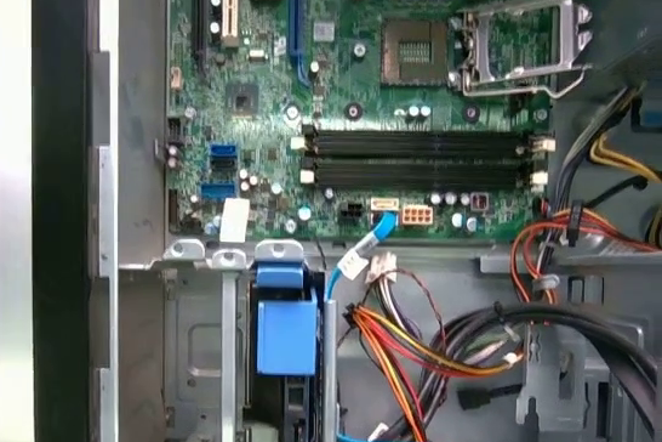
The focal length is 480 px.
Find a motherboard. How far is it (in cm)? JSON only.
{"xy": [320, 109], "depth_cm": 30.5}
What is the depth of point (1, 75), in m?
0.332
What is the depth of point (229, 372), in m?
0.176
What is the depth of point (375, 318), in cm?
26.6
